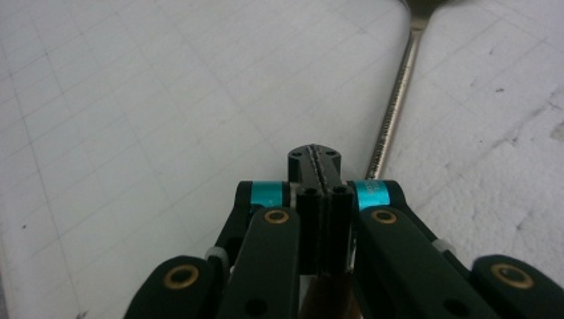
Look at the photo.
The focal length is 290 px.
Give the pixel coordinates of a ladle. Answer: (391, 108)
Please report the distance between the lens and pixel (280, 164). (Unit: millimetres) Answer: 119
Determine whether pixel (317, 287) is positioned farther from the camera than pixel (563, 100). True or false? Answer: false
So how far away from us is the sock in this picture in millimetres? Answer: not in view
